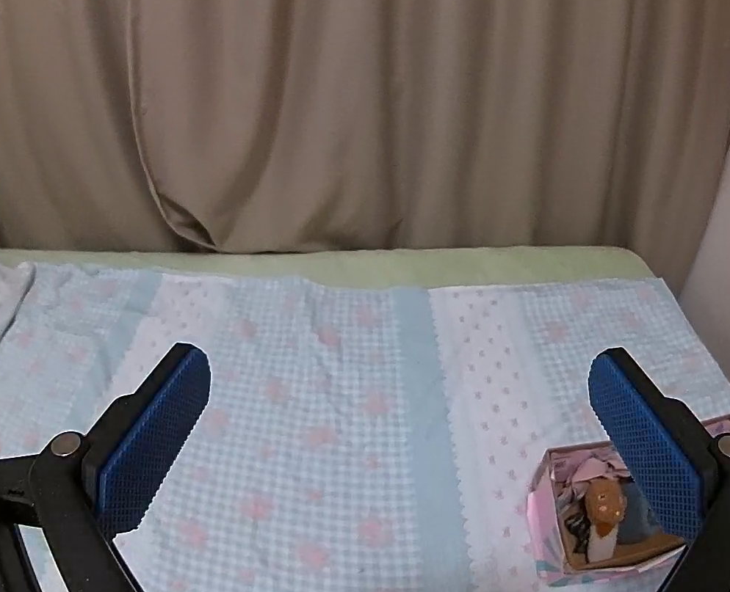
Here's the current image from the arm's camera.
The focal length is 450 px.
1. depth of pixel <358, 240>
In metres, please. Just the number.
0.964
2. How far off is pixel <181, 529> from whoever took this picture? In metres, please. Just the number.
0.557
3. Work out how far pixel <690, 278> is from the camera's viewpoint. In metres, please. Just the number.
0.935
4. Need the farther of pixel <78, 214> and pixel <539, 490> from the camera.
pixel <78, 214>
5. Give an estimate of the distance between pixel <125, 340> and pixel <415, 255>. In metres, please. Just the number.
0.684
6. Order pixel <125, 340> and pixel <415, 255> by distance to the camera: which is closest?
pixel <125, 340>
